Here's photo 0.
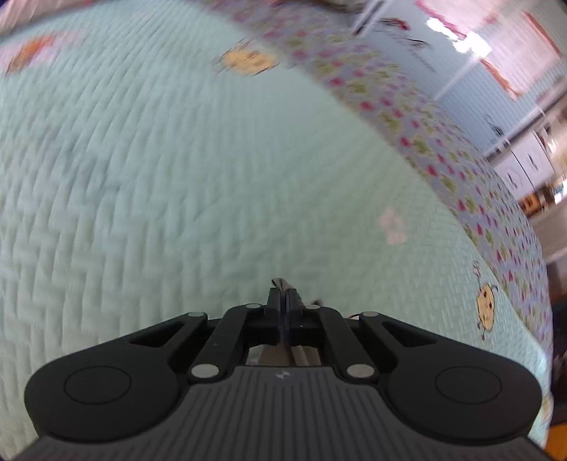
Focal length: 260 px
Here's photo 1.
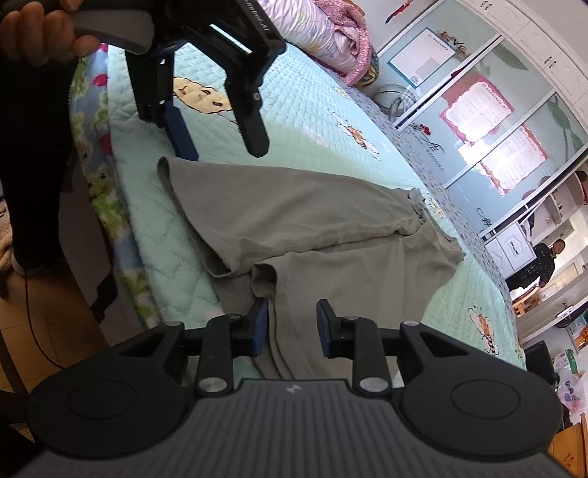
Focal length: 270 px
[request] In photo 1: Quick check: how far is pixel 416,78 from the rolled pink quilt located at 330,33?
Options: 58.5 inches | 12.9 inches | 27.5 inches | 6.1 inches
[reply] 58.5 inches
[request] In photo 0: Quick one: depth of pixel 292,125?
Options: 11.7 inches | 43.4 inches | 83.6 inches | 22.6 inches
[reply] 11.7 inches
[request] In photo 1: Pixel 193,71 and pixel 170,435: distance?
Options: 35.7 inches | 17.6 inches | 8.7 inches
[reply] 17.6 inches
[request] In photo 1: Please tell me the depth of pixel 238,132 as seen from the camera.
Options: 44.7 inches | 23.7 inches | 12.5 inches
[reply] 12.5 inches
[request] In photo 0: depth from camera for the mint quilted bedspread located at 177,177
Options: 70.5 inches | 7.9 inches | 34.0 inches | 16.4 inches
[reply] 7.9 inches
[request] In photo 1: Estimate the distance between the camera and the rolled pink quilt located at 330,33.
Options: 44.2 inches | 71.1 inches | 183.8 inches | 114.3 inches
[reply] 44.2 inches
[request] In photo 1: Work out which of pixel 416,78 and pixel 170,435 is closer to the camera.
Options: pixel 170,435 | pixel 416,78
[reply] pixel 170,435
